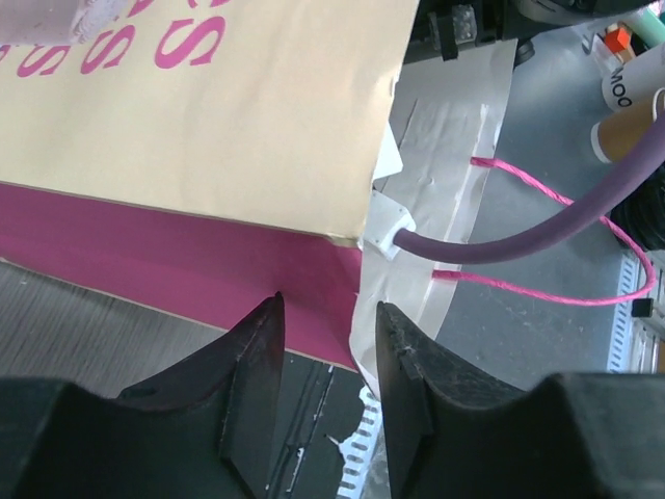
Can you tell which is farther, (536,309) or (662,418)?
(536,309)

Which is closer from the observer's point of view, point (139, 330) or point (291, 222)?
point (291, 222)

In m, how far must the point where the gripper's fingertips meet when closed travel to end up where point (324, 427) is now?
0.268

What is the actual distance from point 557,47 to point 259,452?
728mm

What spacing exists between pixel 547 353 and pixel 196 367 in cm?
54.9

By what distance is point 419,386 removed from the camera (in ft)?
0.248

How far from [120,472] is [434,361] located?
61mm

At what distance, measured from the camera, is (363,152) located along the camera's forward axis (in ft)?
0.395

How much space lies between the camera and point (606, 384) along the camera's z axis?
1.33 inches

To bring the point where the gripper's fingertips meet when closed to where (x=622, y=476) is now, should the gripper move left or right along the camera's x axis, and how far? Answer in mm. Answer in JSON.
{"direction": "right", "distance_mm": 21}

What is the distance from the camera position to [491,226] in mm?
522

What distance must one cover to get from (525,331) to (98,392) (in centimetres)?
44.7

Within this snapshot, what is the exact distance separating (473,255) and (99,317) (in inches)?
10.58

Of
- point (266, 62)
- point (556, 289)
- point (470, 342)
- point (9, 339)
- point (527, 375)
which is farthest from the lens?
point (556, 289)

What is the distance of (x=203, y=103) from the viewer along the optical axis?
0.140 m

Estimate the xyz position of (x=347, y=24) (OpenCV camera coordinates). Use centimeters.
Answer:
(0.5, -6.7, 13.3)

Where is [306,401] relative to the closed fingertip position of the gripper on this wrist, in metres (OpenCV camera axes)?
(-0.021, 0.110, 0.229)

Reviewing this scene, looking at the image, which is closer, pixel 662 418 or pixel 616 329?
pixel 662 418

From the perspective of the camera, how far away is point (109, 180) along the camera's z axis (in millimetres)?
139

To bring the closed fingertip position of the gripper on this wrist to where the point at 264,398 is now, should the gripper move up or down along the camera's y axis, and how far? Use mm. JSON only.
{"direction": "down", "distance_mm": 17}

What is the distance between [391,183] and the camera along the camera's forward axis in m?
0.445

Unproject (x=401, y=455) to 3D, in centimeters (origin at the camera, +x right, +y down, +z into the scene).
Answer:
(1.4, 4.2, 9.1)

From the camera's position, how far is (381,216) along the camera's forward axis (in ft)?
0.542

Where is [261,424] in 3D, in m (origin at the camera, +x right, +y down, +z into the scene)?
(-0.017, 0.041, 0.104)

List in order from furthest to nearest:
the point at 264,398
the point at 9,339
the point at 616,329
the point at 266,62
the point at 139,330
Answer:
the point at 616,329 → the point at 139,330 → the point at 9,339 → the point at 266,62 → the point at 264,398

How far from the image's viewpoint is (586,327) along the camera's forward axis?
59.1 cm

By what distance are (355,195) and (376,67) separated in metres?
0.041
